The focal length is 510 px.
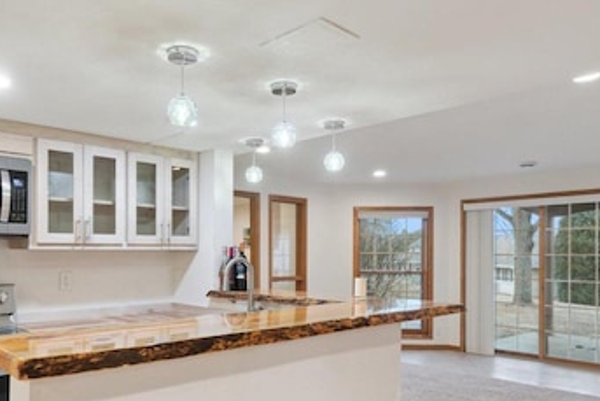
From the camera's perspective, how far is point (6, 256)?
3.18 metres

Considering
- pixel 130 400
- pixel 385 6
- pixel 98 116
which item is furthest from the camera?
pixel 98 116

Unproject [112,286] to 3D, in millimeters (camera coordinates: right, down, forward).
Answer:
(-1404, 646, 3687)

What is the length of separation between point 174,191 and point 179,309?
35.7 inches

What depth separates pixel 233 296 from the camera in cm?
331

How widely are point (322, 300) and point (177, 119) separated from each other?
1.40 m

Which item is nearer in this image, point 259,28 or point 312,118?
point 259,28

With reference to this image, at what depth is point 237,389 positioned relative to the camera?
1.77 meters

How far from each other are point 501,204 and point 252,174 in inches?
184

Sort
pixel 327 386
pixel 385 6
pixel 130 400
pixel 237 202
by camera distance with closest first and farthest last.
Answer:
pixel 130 400, pixel 385 6, pixel 327 386, pixel 237 202

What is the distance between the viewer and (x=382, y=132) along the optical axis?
14.0 feet

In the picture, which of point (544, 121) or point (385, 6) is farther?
point (544, 121)

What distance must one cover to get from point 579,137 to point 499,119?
1098 millimetres

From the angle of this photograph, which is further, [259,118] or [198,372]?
[259,118]

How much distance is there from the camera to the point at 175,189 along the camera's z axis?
3.83 m

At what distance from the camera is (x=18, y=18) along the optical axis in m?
1.75

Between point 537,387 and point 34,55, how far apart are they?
17.3 feet

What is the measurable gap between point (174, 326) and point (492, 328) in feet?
20.3

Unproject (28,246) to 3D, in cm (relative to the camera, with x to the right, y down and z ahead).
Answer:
(-167, 28, 302)

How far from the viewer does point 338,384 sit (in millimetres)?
2173

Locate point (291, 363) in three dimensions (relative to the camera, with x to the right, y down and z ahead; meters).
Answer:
(-0.04, 0.65, 1.97)

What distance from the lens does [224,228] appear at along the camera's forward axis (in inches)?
154

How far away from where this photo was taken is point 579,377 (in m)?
5.74
